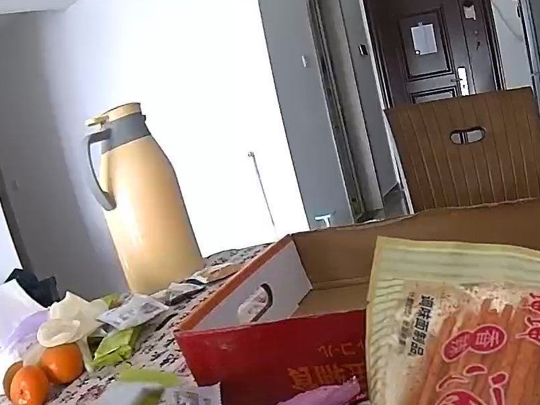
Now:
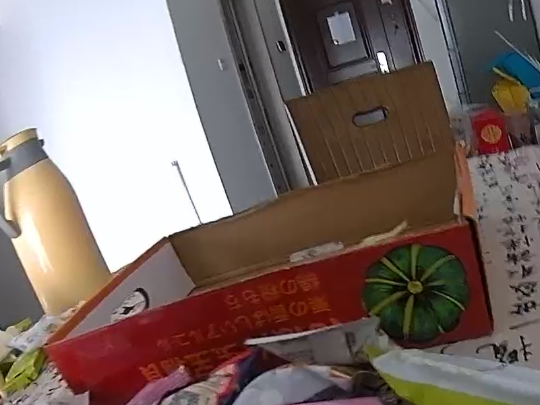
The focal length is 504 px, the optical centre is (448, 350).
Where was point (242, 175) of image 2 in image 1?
[316, 172]
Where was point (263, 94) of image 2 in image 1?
[341, 94]
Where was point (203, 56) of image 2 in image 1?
[289, 52]
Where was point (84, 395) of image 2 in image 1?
[213, 388]
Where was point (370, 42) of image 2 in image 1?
[451, 55]
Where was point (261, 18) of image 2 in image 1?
[346, 20]
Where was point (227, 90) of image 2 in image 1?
[309, 88]
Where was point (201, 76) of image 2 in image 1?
[285, 71]
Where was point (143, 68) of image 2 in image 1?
[227, 56]
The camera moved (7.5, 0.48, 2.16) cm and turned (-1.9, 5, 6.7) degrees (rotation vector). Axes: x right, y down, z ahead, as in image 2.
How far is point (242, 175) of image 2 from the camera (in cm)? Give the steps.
Same point in image 1: (316, 172)
Lens distortion: too large to triangulate
Estimated depth ≈ 284.1 cm
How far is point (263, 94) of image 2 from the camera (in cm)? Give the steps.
Same point in image 1: (341, 94)
Lens distortion: too large to triangulate
Estimated depth ≈ 341.8 cm
